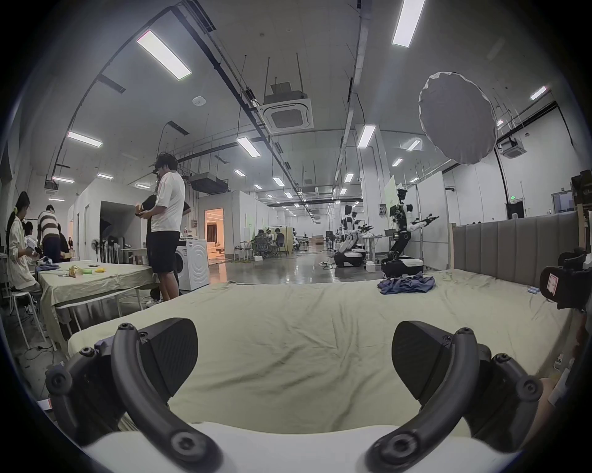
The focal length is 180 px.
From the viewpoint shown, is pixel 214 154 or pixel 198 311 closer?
pixel 198 311

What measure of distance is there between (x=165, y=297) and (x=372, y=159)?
742.0cm

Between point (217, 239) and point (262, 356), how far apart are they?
307.46 inches

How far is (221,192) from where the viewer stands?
7.527 meters

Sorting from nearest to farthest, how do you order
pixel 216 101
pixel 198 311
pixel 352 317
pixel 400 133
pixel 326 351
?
pixel 326 351, pixel 352 317, pixel 198 311, pixel 216 101, pixel 400 133

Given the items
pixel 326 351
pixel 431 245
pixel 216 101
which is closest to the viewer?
pixel 326 351

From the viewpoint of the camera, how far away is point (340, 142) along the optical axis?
22.901ft

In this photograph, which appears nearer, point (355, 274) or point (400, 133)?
point (355, 274)

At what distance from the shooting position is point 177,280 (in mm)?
1623

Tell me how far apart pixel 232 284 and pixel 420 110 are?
2311 millimetres

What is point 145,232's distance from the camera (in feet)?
17.202

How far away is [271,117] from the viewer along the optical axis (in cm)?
306.3

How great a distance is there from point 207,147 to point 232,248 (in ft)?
15.188

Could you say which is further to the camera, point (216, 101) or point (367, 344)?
point (216, 101)

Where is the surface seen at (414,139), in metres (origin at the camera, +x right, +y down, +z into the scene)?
(5.572, -4.624, 6.164)

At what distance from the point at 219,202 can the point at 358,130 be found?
683.7 centimetres

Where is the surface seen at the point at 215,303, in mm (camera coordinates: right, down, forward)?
(-423, 346, 812)

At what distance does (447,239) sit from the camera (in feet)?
7.328

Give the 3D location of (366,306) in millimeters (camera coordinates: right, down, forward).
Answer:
(313, 307, 698)

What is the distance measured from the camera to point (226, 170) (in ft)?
25.338

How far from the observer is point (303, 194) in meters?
8.703

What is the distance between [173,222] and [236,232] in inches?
240.47

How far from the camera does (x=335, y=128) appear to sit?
6.193 meters
